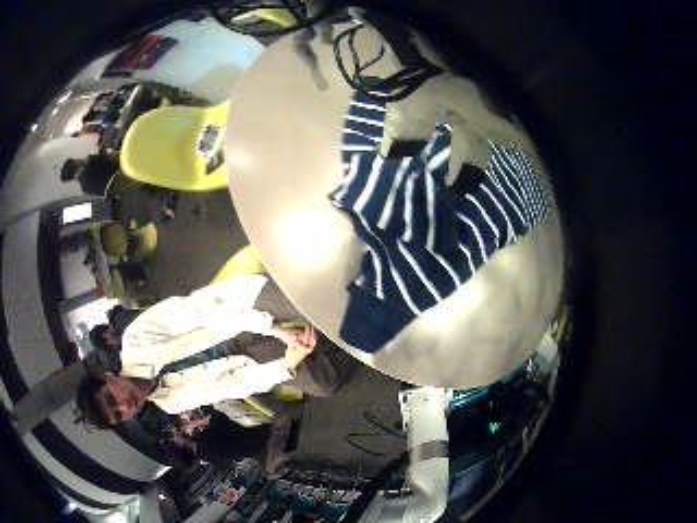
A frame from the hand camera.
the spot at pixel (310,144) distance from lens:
7.3 inches
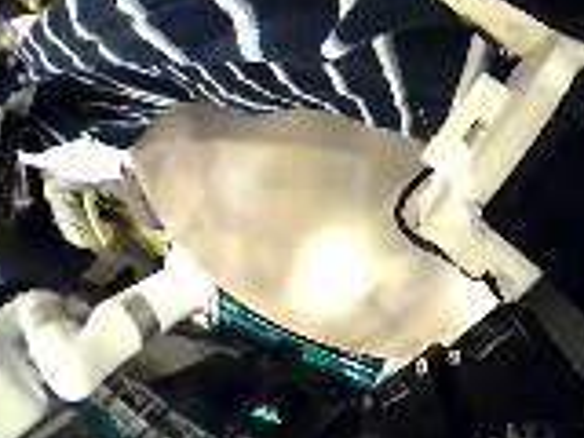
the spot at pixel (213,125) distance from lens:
13.3 inches
